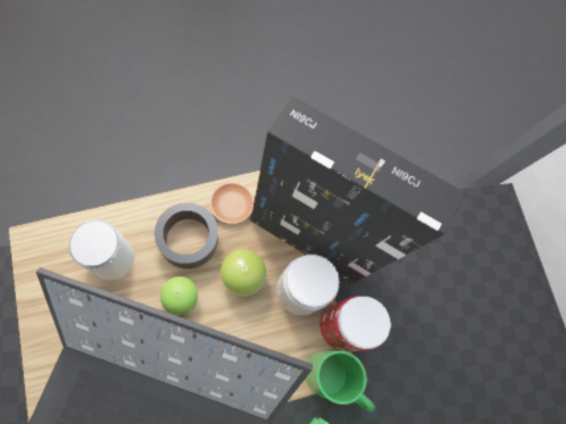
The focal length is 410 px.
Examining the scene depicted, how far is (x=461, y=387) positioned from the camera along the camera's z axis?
68.9 cm

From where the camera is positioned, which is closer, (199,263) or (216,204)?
(199,263)

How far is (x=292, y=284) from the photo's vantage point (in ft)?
1.936

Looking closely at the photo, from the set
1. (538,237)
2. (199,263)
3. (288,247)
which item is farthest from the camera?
(538,237)

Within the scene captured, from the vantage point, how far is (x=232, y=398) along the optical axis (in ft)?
1.917

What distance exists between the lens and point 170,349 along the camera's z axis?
0.519 meters

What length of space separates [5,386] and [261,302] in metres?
0.422

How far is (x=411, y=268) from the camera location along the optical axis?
74.4 cm

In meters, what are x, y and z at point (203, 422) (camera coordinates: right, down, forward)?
(-0.121, 0.320, 0.604)

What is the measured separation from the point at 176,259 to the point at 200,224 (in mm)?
94

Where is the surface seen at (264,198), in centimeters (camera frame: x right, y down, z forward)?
(-2.8, -2.0, 60.1)

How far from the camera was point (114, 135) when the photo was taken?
1.765 m

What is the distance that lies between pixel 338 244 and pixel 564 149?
41.5cm

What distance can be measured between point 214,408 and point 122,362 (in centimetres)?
15.7

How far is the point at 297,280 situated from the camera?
593 millimetres

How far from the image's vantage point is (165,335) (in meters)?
0.495

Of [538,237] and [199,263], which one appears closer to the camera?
[199,263]
